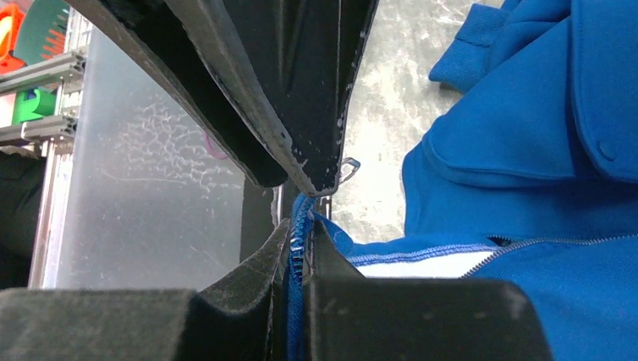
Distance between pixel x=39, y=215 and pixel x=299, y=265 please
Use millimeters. 768 mm.
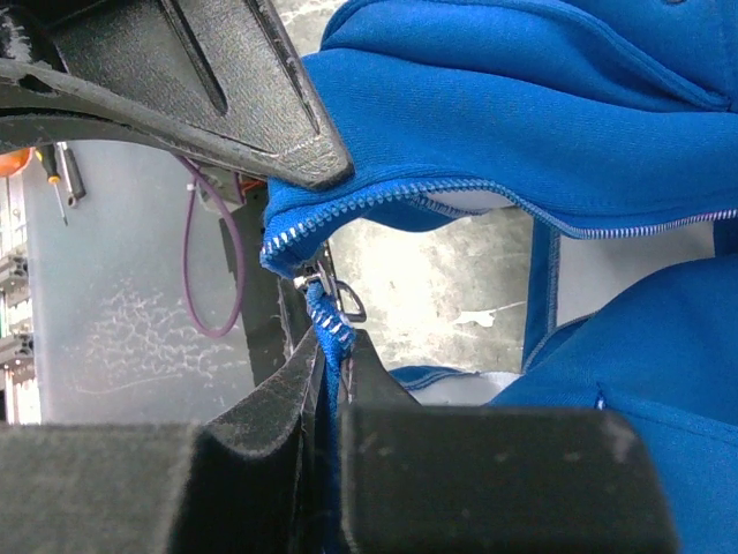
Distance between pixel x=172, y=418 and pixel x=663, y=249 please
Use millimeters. 519 mm.
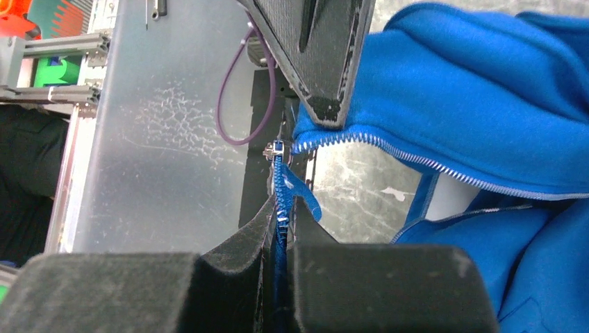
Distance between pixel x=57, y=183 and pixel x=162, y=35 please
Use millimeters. 456 mm.
